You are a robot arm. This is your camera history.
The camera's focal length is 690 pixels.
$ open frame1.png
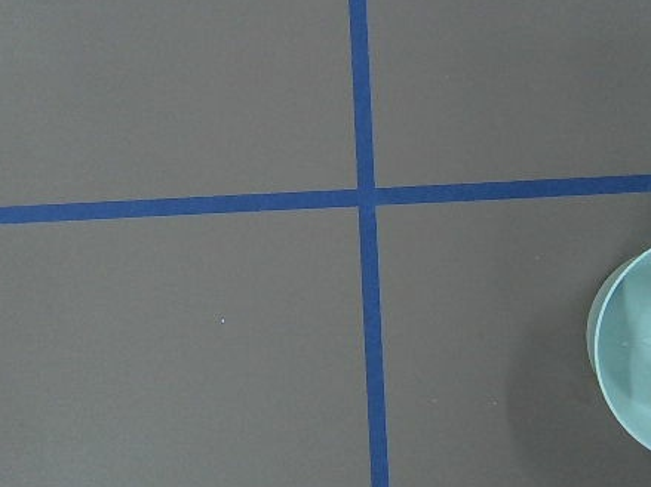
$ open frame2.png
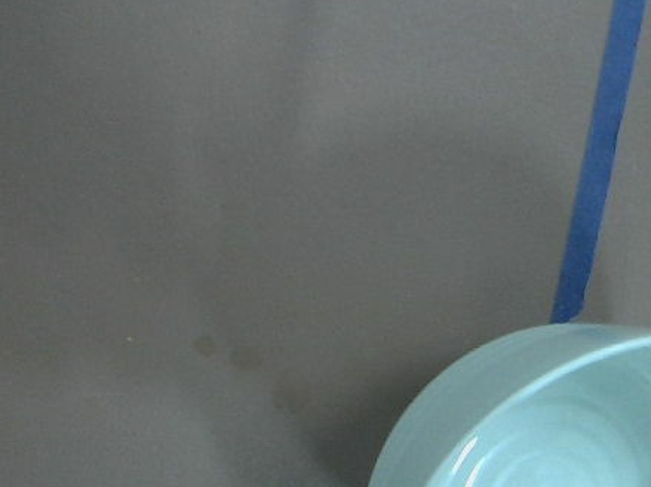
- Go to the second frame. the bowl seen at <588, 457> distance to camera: 197 millimetres
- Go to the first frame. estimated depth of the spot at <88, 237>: 408 millimetres
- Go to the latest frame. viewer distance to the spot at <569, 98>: 187 millimetres
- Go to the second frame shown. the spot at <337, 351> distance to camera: 189 millimetres
